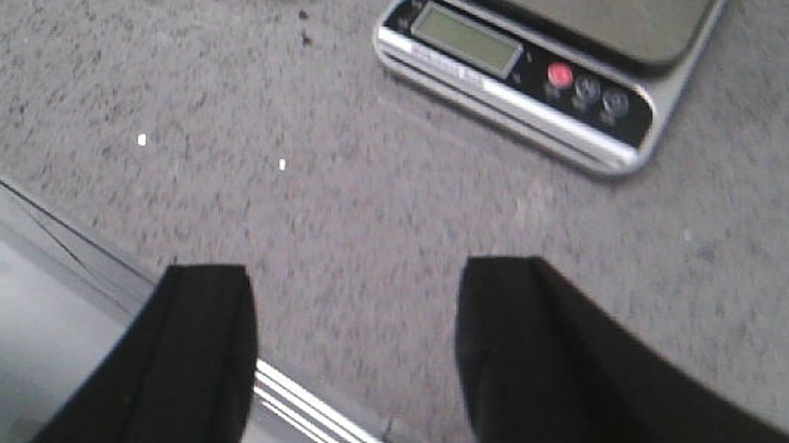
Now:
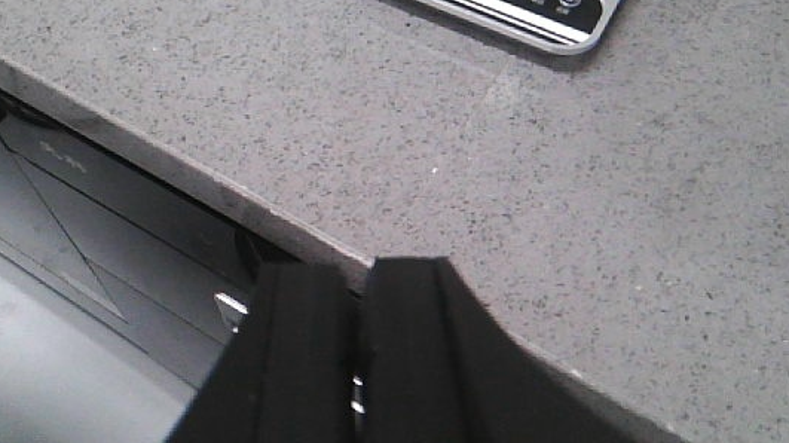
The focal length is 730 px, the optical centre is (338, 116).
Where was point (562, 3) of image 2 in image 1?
[606, 109]
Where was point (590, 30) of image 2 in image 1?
[637, 144]
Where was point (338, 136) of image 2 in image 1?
[348, 260]
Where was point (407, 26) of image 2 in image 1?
[428, 117]
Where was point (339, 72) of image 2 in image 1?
[350, 176]
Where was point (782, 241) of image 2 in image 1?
out of view
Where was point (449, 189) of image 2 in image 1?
hidden
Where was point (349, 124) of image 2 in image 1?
[361, 246]
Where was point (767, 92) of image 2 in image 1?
out of view
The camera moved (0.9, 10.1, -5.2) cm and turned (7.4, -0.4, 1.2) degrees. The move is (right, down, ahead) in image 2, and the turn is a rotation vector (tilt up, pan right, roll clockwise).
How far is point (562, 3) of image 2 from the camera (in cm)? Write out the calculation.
In image 1: (606, 109)
Lens distortion: small
Without the rotation = (606, 109) rotated by (-7.4, 0.4, -1.2) degrees = (614, 198)
Shift in y = 198 - 3 = 195 px
Pixels from centre = 198 - 116 = 82 px
Depth = (focal length * move down - pixels from centre * move ahead) / shift = (730 * 10.1 - 82 * (-5.2)) / 195 = (7373 - (-426.4)) / 195 = 7799.4 / 195 = 40.0 cm
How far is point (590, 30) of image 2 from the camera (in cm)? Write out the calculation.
In image 1: (637, 144)
Lens distortion: small
Without the rotation = (637, 144) rotated by (-7.4, 0.4, -1.2) degrees = (648, 233)
Shift in y = 233 - 30 = 203 px
Pixels from centre = 233 - 116 = 117 px
Depth = (focal length * move down - pixels from centre * move ahead) / shift = (730 * 10.1 - 117 * (-5.2)) / 203 = (7373 - (-608.4)) / 203 = 7981.4 / 203 = 39.3 cm
